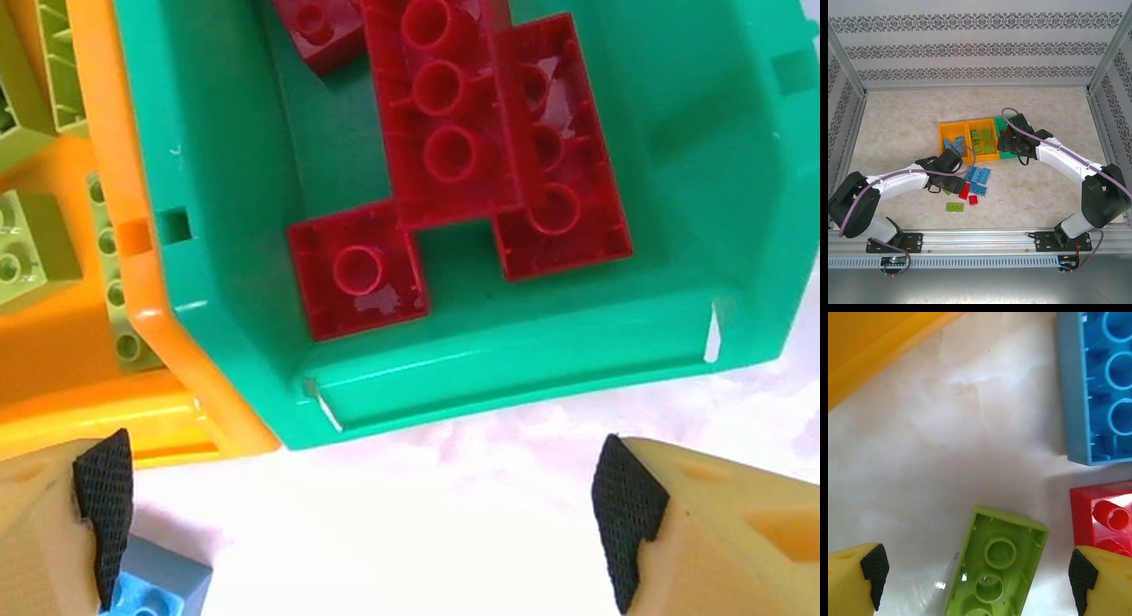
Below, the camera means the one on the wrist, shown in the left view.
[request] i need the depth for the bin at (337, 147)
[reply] 0.201 meters from the camera.
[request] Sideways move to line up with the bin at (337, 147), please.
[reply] It's 0.006 meters left.
